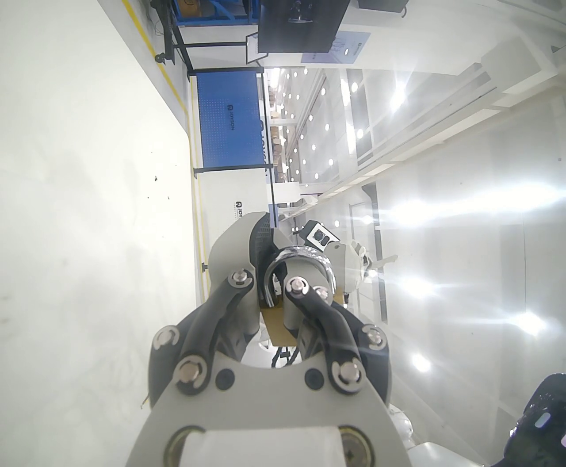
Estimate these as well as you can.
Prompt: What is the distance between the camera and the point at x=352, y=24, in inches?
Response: Approx. 100.7in

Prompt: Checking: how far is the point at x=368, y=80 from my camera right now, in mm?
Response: Approx. 4930mm

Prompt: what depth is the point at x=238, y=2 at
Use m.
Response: Approx. 2.120m

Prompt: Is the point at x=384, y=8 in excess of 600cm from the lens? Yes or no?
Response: No

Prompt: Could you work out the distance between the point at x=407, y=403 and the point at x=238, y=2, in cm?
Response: Approx. 863.8cm

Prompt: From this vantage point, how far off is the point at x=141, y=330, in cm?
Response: Approx. 34.8cm

